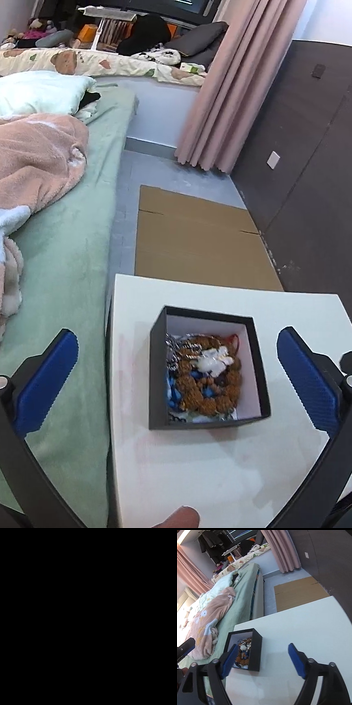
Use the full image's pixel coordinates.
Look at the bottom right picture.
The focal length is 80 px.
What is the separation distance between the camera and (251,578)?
32.52 inches

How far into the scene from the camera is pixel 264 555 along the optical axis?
1.259 metres

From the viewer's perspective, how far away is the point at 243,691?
171 millimetres

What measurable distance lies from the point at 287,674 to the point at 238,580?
931 mm

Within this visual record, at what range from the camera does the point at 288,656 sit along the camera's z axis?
19.8cm

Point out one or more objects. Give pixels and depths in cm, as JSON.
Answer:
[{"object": "box", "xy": [255, 648], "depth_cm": 21.6}]

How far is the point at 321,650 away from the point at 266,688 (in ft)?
0.583

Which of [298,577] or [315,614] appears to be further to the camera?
[298,577]

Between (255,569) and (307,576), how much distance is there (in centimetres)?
85.2

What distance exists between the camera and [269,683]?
0.168m

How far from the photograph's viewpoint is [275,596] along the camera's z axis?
3.727 ft

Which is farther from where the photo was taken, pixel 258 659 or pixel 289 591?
pixel 289 591

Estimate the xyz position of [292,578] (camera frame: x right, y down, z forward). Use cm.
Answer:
(48.2, -67.8, 125.7)

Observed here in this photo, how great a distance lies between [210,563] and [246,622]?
2622 mm

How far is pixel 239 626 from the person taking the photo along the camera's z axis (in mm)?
355

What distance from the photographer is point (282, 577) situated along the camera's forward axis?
4.706ft

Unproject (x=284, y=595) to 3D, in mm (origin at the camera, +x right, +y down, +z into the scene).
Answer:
(261, -290, 1067)

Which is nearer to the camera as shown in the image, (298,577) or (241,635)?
(241,635)
